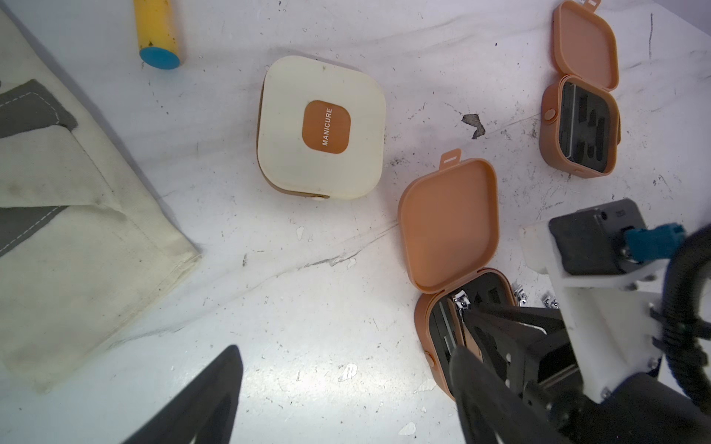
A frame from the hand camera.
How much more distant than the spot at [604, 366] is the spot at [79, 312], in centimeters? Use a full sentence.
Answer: The range offset of the spot at [79, 312] beyond the spot at [604, 366] is 4.6 centimetres.
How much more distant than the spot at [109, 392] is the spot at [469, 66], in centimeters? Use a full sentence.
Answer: The range offset of the spot at [469, 66] beyond the spot at [109, 392] is 10.5 centimetres.
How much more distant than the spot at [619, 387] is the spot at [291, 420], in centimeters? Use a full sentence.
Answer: The range offset of the spot at [291, 420] beyond the spot at [619, 387] is 8.5 centimetres.
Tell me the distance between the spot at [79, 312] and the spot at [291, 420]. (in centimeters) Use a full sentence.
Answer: distance from the spot at [79, 312] to the spot at [291, 420] is roughly 18.0 centimetres
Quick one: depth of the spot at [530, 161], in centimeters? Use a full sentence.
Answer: The spot at [530, 161] lies at roughly 30.7 centimetres from the camera.
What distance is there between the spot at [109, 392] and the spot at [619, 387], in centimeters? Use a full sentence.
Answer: The distance from the spot at [109, 392] to the spot at [619, 387] is 32.7 centimetres.
